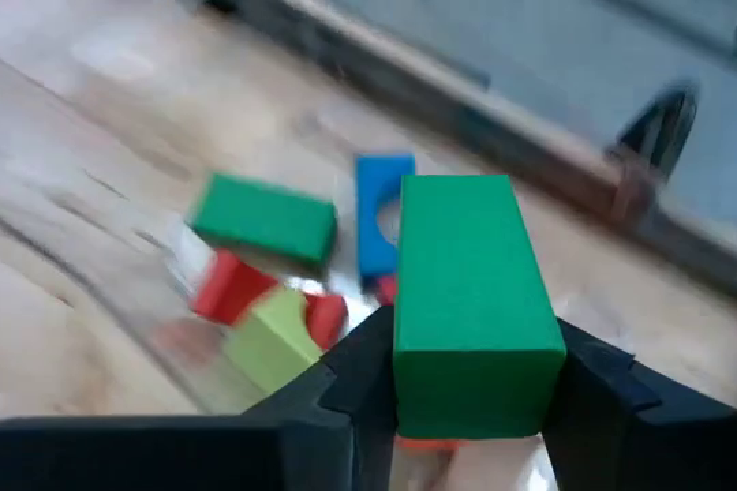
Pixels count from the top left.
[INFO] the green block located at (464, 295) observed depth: 85 mm
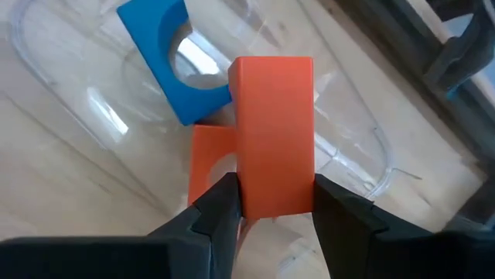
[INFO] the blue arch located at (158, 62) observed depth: 117 mm
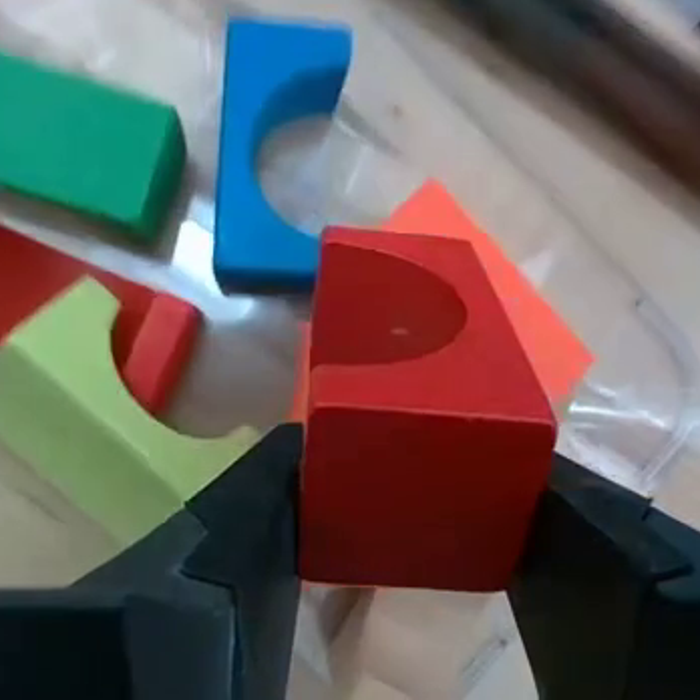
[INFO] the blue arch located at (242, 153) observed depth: 153 mm
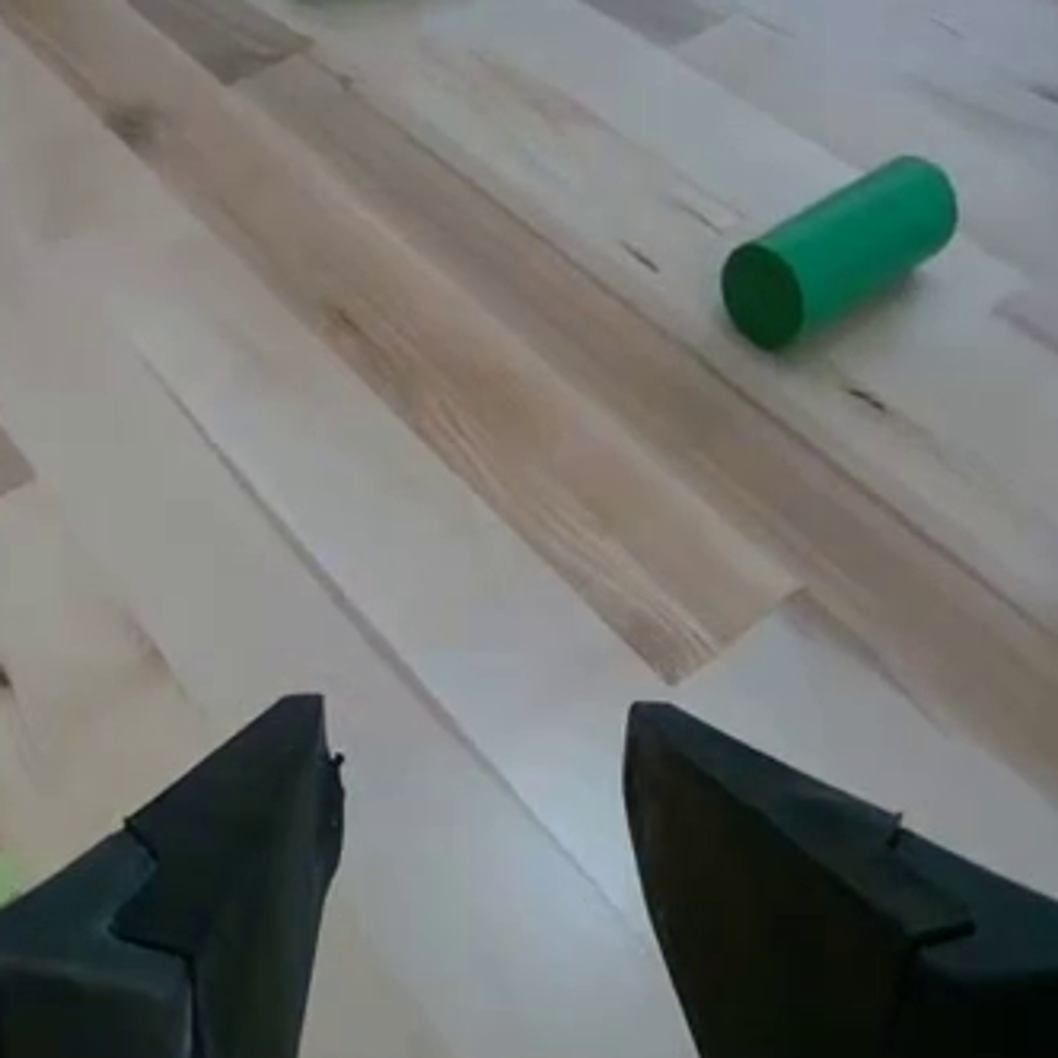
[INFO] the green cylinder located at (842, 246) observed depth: 269 mm
